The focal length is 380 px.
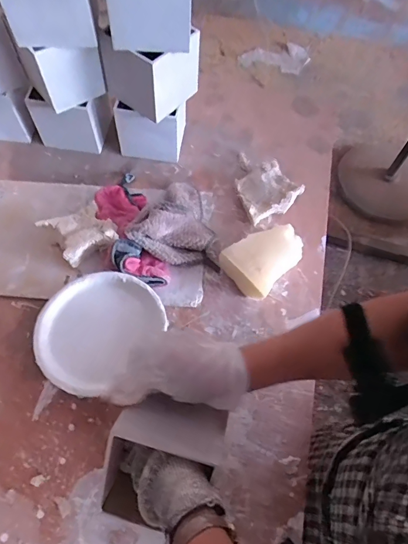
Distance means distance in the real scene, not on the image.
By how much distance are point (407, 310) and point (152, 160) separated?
53.4 cm

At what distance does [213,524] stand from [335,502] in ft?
0.490

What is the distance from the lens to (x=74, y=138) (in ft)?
2.372

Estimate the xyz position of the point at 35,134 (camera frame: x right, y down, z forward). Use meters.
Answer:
(-0.325, -0.266, 0.742)

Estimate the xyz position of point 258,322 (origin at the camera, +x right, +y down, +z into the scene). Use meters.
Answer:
(0.086, 0.079, 0.594)

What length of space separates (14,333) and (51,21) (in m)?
0.448

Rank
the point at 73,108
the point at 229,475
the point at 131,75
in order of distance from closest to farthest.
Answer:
the point at 229,475
the point at 131,75
the point at 73,108

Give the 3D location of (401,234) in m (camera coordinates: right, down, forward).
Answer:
(0.763, -0.147, 1.460)

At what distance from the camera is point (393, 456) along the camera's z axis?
12.65 inches

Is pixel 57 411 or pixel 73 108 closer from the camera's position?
pixel 57 411

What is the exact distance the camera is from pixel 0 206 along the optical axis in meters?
0.678

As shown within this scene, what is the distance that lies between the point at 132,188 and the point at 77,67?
0.684 feet

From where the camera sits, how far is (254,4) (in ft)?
7.270

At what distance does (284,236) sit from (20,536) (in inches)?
21.15

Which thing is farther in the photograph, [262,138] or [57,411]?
[262,138]

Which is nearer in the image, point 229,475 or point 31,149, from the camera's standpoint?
point 229,475

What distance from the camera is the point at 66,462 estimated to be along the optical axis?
49.9cm

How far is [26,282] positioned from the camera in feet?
2.011

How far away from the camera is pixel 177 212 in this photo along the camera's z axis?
619mm

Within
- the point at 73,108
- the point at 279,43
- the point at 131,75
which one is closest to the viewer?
the point at 131,75

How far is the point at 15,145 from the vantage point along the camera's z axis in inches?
29.64

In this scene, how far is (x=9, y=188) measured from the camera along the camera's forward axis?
2.292ft

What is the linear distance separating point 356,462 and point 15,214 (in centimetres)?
63.4
